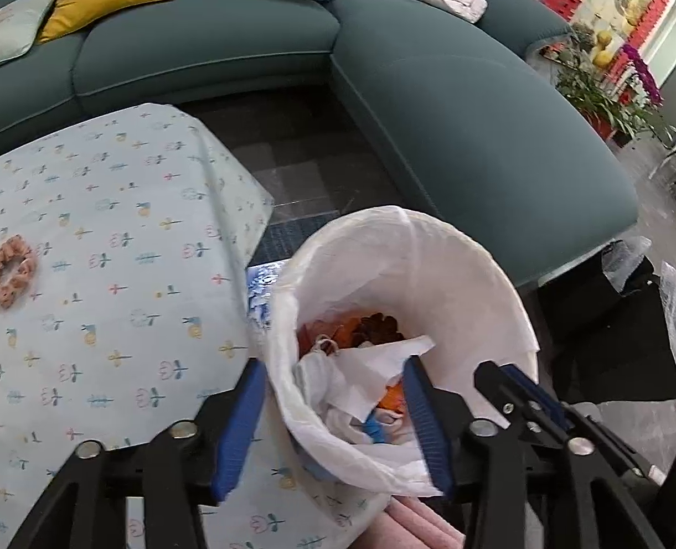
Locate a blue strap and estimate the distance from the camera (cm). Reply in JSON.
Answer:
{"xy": [374, 427], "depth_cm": 38.1}

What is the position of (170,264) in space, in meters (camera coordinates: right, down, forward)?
(-0.149, -0.009, 0.278)

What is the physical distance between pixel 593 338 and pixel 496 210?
565 millimetres

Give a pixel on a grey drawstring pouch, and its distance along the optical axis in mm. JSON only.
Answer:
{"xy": [318, 377], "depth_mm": 368}

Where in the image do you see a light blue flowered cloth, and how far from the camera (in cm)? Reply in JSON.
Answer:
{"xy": [110, 258], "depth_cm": 26.7}

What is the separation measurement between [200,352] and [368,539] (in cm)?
25.1

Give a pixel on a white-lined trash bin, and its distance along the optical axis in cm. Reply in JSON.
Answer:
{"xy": [448, 269], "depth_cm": 36.7}

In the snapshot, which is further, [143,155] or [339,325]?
[339,325]

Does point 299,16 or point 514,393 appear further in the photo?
point 299,16

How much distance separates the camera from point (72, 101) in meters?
0.56

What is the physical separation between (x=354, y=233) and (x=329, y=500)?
249 millimetres

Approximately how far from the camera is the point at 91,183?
0.30 m

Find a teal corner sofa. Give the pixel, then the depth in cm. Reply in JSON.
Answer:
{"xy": [470, 125], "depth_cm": 55.8}

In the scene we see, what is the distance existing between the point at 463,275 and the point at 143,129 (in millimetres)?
425

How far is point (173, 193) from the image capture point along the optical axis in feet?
1.03

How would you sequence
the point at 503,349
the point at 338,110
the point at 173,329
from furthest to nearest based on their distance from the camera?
the point at 338,110, the point at 503,349, the point at 173,329

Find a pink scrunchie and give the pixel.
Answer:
[10,274]

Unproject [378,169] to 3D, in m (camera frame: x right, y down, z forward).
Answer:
(0.129, -0.329, 1.032)

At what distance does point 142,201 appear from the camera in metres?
0.30

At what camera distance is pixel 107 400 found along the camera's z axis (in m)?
0.21

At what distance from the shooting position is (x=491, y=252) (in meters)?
0.52

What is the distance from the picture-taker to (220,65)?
69.5 cm

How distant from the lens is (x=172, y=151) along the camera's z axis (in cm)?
34.1
